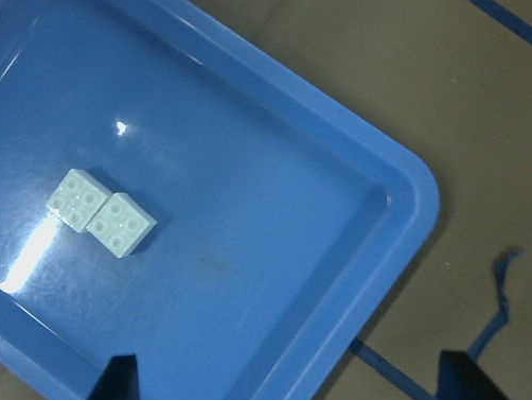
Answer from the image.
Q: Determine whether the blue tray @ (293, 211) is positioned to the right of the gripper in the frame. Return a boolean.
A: True
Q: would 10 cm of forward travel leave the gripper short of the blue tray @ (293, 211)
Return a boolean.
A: True
